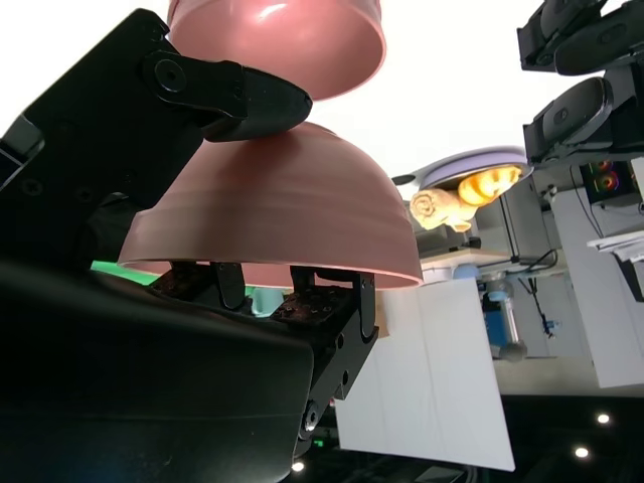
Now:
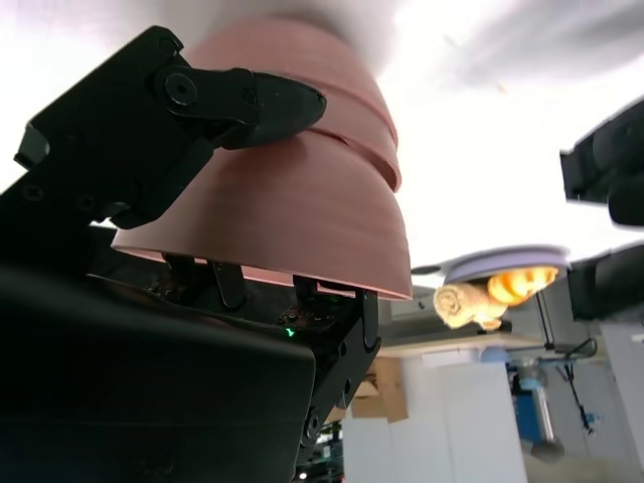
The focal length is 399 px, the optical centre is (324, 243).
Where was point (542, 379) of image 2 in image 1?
[509, 291]
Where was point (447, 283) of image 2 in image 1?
[421, 189]
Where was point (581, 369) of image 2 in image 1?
[543, 282]
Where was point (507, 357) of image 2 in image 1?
[477, 273]
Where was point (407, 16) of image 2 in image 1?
out of view
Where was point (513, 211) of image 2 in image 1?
[480, 110]
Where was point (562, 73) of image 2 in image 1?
out of view
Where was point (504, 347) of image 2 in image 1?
[474, 263]
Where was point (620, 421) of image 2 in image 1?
[576, 323]
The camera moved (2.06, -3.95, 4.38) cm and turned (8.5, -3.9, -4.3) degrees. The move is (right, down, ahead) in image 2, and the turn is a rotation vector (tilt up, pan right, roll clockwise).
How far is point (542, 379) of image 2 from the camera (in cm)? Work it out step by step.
Same point in image 1: (509, 291)
Lens distortion: small
Without the rotation = (509, 291) rotated by (-8.5, 3.9, 4.3) degrees = (543, 371)
Shift in y = 371 - 379 = -8 px, too small to triangulate
Estimated depth ≈ 204.0 cm
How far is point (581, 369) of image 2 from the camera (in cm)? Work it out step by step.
Same point in image 1: (543, 282)
Lens distortion: small
Without the rotation = (543, 282) rotated by (-8.5, 3.9, 4.3) degrees = (581, 365)
Shift in y = 365 - 369 = -4 px, too small to triangulate
Estimated depth ≈ 332.2 cm
